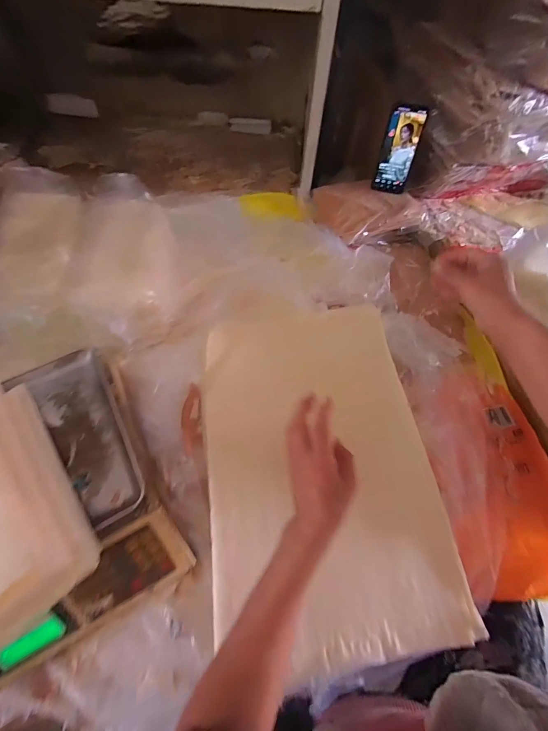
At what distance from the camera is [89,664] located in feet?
1.207

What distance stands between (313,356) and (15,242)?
21.45 inches

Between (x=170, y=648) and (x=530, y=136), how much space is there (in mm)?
1046

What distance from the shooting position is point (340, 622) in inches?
15.84

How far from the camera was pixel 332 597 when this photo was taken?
416 millimetres

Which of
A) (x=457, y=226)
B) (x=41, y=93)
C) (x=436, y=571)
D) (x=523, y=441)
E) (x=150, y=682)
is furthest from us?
(x=41, y=93)

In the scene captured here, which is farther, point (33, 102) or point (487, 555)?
point (33, 102)

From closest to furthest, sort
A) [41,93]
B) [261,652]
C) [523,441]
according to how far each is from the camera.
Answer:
[261,652] < [523,441] < [41,93]

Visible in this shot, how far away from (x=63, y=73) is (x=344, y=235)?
900 mm

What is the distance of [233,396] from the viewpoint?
52.5cm

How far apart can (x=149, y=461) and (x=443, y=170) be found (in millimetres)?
816

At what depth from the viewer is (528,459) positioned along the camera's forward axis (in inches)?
19.92

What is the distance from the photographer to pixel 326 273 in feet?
1.992

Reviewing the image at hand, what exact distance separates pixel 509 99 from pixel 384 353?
19.63 inches

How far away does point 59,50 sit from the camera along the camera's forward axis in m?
0.828

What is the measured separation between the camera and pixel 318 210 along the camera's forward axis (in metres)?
0.723

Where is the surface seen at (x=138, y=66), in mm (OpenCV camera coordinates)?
(-377, -829, 876)

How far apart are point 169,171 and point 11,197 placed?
1.355 ft

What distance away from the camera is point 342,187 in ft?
2.504

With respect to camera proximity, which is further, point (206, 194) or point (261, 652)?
point (206, 194)

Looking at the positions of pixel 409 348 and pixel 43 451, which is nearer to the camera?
pixel 43 451

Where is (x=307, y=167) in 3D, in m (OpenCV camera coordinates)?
(0.075, -0.435, 0.694)

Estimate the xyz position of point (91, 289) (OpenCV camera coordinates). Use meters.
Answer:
(-0.283, -0.117, 0.491)
